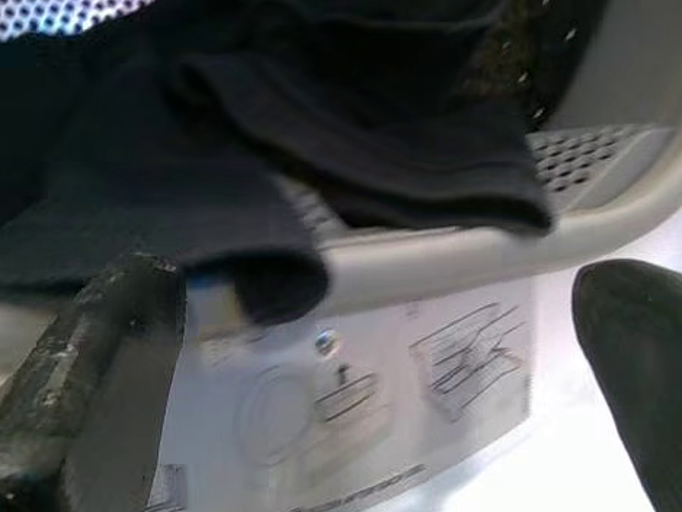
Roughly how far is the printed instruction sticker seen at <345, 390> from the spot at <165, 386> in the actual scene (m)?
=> approximately 0.090 m
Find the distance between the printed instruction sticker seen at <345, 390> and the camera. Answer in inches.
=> approximately 6.9 in
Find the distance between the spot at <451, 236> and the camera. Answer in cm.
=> approximately 17.3 cm
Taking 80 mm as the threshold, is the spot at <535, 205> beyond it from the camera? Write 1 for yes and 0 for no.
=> 1
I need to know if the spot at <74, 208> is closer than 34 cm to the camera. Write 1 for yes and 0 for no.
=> 1
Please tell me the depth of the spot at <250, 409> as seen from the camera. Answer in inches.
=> approximately 6.3 in
